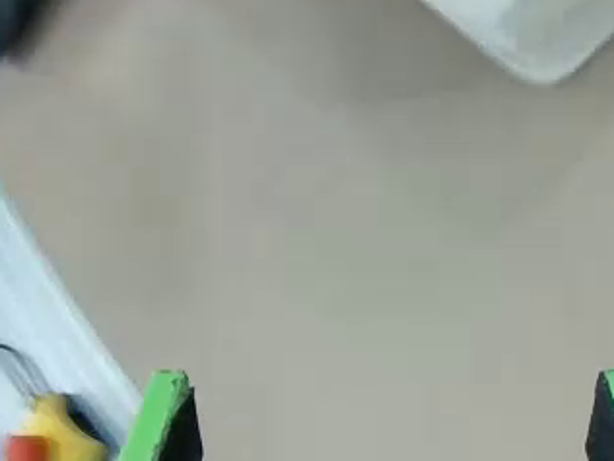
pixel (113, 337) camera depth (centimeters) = 48.8
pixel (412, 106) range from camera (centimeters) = 39.2
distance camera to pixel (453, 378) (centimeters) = 37.1
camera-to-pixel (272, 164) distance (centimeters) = 43.3
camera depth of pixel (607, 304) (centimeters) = 33.5
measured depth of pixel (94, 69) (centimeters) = 51.3
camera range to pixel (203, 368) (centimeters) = 45.0
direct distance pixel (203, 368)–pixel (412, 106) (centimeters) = 21.3
